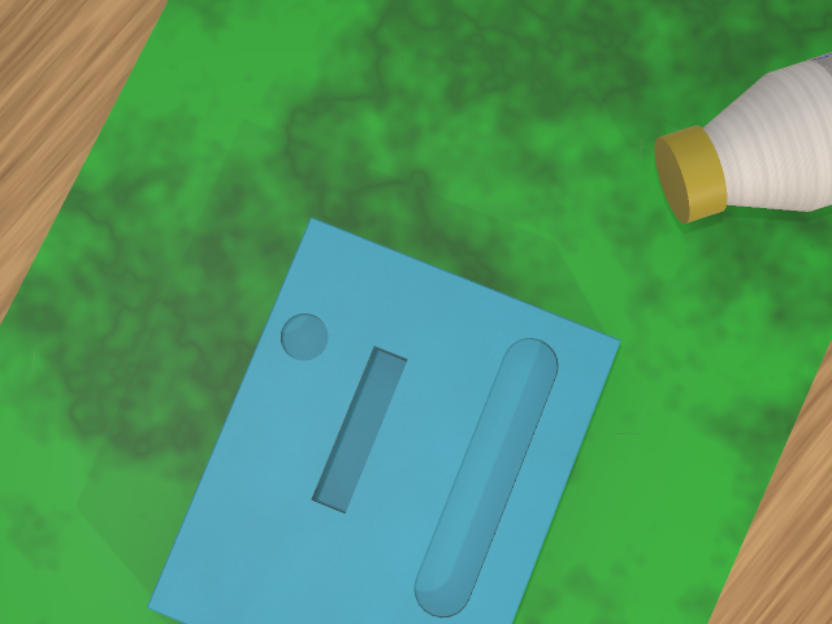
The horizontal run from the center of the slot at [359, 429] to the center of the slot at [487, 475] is 4 centimeters.
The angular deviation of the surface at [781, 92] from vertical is 49°.
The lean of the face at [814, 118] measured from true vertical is 88°.
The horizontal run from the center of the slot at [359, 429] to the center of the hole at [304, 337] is 4 centimeters.
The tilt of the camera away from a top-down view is 7°.
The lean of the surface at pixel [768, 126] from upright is 65°.
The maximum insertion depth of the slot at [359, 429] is 1 centimeter.
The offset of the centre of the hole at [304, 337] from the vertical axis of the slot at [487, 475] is 8 centimeters.
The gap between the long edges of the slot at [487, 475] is 2 centimeters.
